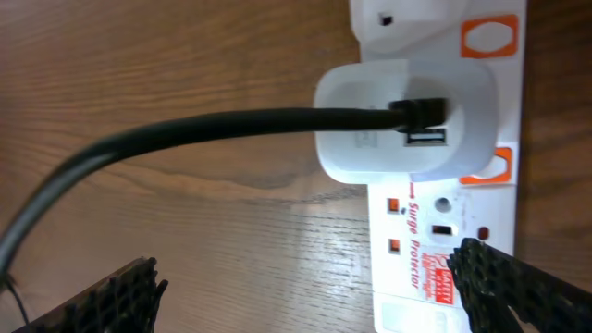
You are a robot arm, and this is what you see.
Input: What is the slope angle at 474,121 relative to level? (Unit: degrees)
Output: 27°.
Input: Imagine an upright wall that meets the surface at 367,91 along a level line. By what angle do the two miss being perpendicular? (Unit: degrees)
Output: 9°.
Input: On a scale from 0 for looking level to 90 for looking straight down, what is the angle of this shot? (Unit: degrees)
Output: 61°.
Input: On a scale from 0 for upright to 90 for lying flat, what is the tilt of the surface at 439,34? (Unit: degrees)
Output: 80°.
